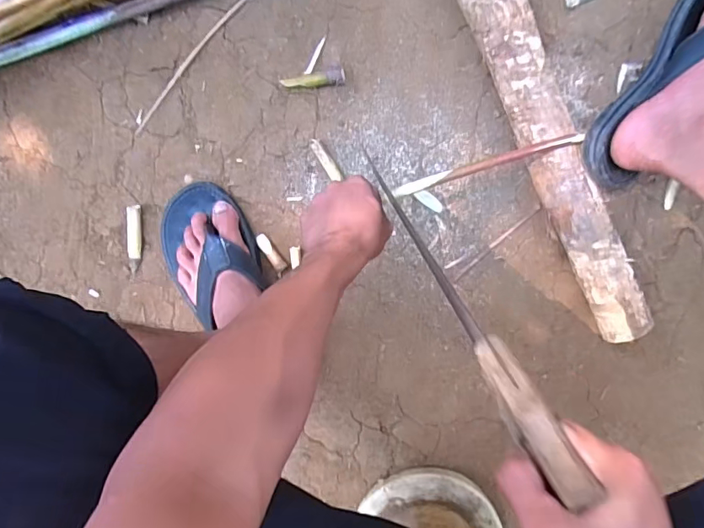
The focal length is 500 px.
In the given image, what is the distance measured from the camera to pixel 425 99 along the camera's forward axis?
2.032 ft

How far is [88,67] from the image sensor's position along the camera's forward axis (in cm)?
63.1

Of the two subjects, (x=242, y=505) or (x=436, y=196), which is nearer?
(x=242, y=505)

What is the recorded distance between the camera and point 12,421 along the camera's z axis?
25.0 cm

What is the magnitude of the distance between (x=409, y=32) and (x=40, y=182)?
0.509m

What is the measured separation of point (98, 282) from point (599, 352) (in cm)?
65.9

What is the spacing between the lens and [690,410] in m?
0.639

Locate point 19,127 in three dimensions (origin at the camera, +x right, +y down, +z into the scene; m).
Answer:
(-0.426, -0.175, 0.644)

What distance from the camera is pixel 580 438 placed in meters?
0.276

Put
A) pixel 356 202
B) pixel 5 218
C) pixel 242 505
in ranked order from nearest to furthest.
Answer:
pixel 242 505, pixel 356 202, pixel 5 218

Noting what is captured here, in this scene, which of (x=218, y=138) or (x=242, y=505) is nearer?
(x=242, y=505)

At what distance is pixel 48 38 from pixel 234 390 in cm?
56.5

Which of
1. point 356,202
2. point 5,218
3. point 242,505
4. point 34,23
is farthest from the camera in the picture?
point 5,218

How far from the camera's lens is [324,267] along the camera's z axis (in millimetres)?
392

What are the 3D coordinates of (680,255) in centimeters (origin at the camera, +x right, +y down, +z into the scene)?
(41.6, -1.0, 61.9)

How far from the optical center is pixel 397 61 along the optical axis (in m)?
0.618

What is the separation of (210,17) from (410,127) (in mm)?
282

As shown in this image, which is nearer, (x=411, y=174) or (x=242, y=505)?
(x=242, y=505)

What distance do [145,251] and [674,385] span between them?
2.321 ft

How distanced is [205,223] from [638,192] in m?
0.543

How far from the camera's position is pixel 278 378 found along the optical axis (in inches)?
11.86

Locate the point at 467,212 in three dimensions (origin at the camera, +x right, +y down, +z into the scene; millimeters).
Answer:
(146, -65, 624)

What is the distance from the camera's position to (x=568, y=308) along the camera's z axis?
2.077 feet
